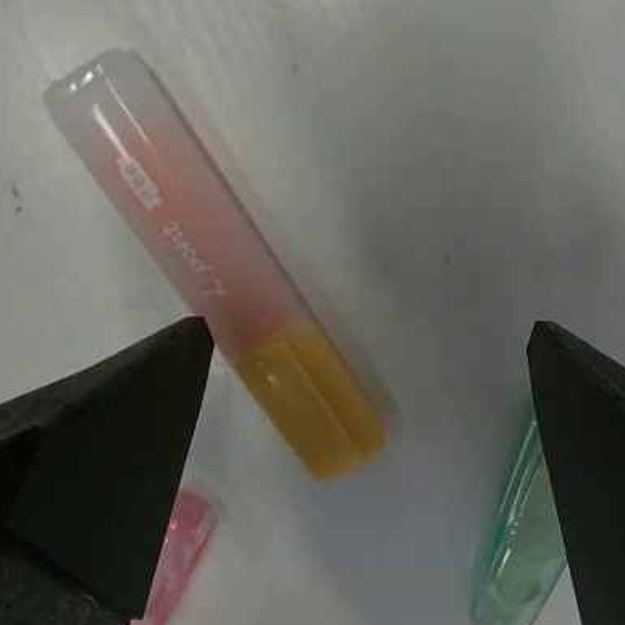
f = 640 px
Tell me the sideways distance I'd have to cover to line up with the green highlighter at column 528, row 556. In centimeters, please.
Just about 4.5 cm to the right.
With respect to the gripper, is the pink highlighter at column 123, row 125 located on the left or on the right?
Left.
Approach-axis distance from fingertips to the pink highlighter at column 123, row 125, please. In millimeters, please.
It's 34 mm.
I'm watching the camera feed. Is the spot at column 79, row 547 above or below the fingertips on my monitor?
The spot at column 79, row 547 appears below the fingertips in the 2D image.
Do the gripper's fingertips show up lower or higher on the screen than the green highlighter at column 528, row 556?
In the image, the gripper's fingertips appear higher than the green highlighter at column 528, row 556.
